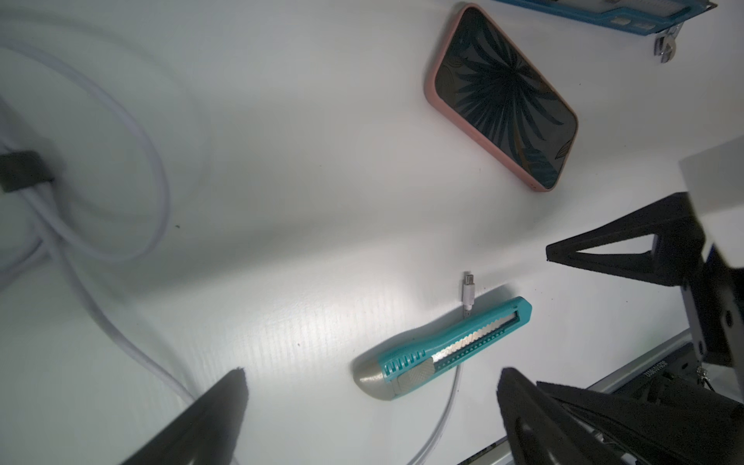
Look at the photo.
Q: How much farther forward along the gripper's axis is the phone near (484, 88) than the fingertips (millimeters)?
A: Approx. 159 millimeters.
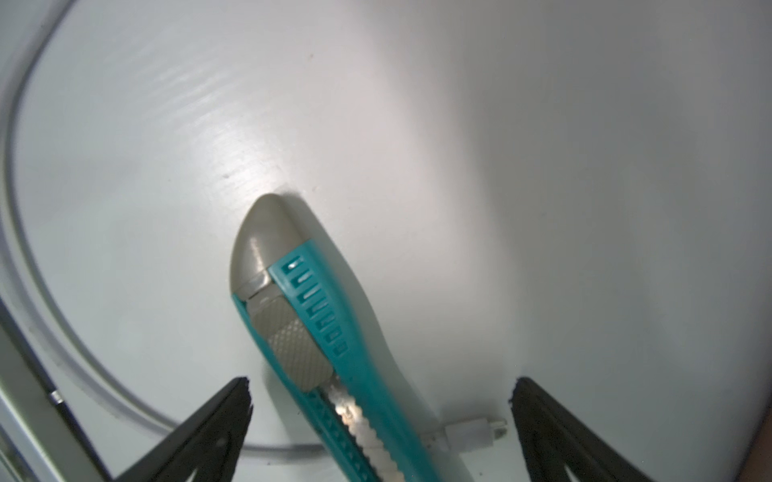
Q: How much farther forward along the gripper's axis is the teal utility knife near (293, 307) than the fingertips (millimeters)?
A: Approx. 9 millimeters.
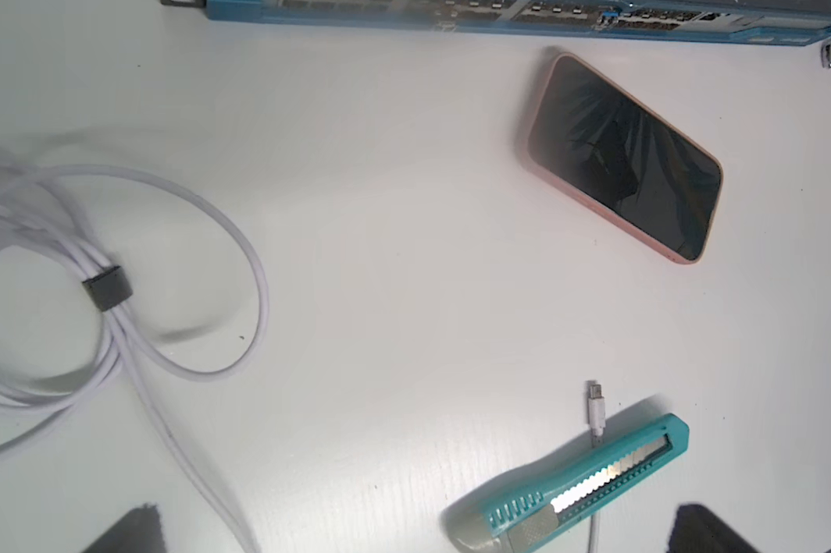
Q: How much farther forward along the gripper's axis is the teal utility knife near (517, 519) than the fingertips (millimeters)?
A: Approx. 122 millimeters.
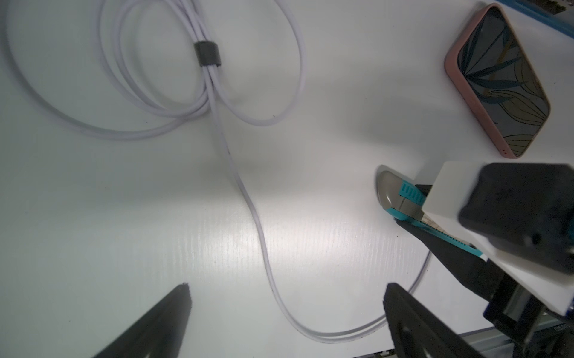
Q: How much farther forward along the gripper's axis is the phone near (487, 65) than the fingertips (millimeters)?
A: Approx. 163 millimeters.
